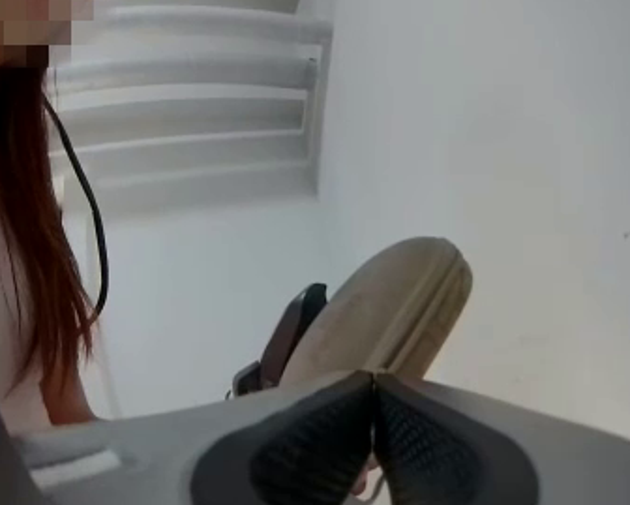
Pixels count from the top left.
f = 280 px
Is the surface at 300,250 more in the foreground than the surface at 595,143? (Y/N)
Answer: N
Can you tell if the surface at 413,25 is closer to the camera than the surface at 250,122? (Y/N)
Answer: Y
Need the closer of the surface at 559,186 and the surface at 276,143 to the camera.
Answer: the surface at 559,186
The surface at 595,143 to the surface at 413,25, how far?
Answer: 48.7 cm
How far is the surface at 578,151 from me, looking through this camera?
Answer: 26.3 cm
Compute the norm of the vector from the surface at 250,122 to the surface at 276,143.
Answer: 16.1 cm
